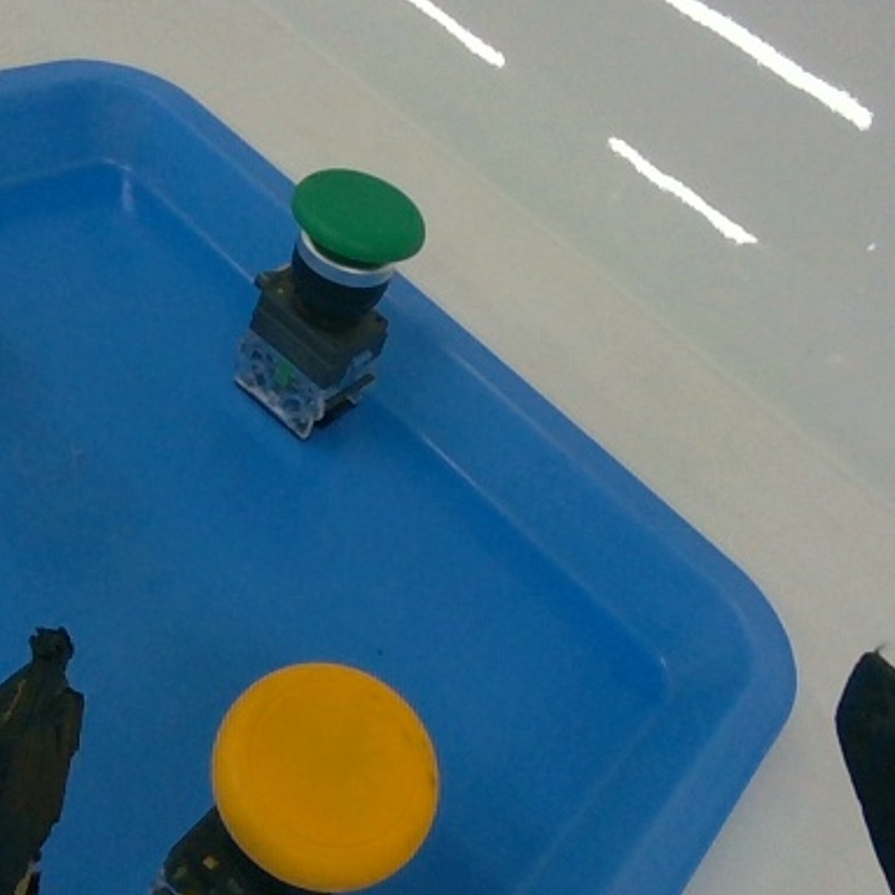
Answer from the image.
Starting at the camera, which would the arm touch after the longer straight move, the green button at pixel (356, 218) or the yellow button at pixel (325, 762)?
The green button
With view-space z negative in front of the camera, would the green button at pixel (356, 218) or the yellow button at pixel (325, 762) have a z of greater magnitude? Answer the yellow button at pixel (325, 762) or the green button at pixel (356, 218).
The green button
